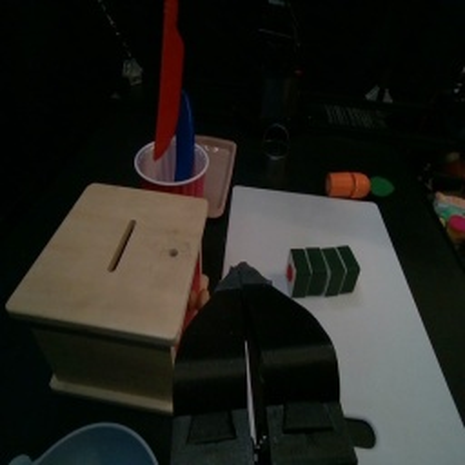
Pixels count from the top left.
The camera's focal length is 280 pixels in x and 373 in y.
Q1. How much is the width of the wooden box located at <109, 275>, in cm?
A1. About 15.5 centimetres.

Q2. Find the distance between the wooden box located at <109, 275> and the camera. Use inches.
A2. About 10.4 inches.

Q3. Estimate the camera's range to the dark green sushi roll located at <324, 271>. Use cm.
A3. About 36.8 centimetres.

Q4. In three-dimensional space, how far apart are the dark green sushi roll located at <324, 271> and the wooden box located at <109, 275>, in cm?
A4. About 25.9 centimetres.

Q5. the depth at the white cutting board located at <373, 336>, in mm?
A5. About 367 millimetres.

